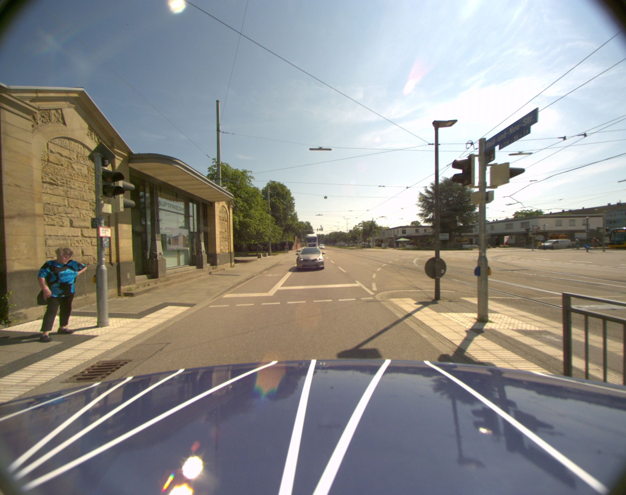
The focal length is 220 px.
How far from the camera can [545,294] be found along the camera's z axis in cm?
713

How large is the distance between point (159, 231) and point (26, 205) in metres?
4.60

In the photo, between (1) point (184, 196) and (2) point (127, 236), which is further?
(1) point (184, 196)

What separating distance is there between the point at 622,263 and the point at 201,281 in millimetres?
27671

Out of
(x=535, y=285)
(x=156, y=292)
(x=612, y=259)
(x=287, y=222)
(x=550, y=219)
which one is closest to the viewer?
(x=156, y=292)

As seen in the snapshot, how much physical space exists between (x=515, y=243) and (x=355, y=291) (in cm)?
7015

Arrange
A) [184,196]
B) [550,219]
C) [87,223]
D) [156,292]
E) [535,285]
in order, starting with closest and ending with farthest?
[87,223], [156,292], [535,285], [184,196], [550,219]

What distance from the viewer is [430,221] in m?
57.8

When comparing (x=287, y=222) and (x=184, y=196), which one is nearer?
(x=184, y=196)

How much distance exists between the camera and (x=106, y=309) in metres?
5.72

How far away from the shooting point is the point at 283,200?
1876 inches

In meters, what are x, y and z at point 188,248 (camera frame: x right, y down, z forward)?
(-6.41, -0.08, 11.19)

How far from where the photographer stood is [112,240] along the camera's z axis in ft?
21.0

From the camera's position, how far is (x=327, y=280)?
10.5 metres

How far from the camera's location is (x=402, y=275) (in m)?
11.1

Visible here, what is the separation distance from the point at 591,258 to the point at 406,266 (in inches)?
698

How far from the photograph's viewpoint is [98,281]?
587cm

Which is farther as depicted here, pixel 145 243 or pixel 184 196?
pixel 184 196

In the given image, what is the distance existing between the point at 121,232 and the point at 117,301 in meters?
3.21

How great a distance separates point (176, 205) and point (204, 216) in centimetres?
221

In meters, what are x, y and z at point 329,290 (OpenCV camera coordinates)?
(0.56, 1.50, 8.07)

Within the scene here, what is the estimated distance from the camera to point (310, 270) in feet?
48.0

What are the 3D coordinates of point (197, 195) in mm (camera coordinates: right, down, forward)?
(-5796, -2704, 10886)
